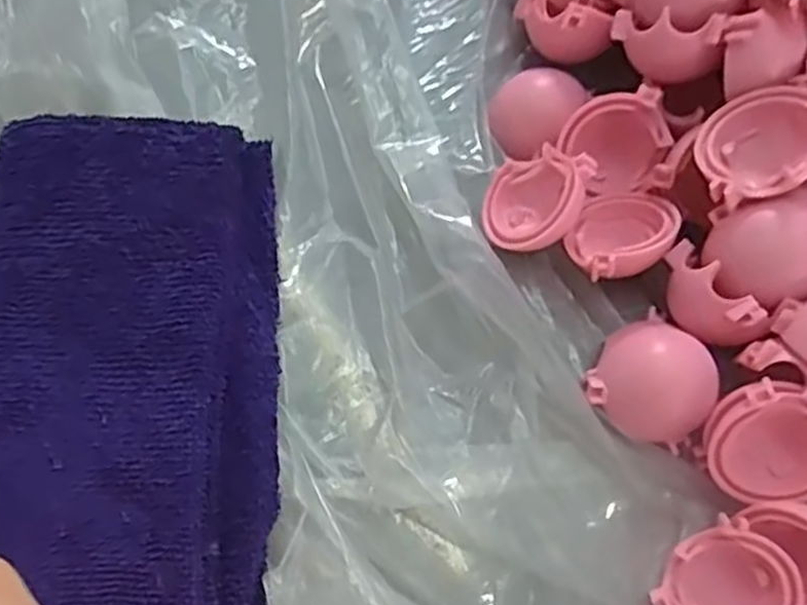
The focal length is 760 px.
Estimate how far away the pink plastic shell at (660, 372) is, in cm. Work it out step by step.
Opposite edges: (601, 348), (710, 415)
Actual size: about 3.3 cm
Apparent size = sqrt((710 - 601)^2 + (415 - 348)^2) = 128 px
Depth = focal length * actual size / apparent size = 760 * 3.3 / 128 = 19.6 cm
